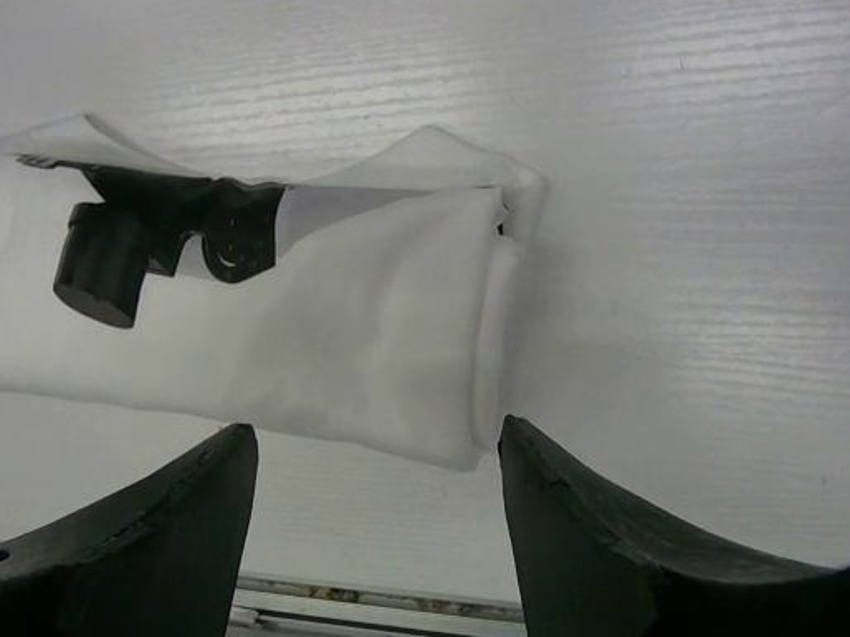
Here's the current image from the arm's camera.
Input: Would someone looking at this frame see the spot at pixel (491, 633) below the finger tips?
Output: yes
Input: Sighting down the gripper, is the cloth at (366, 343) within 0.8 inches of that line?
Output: no
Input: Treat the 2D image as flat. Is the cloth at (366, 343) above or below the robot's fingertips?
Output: above
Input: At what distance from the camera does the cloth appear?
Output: 9 inches
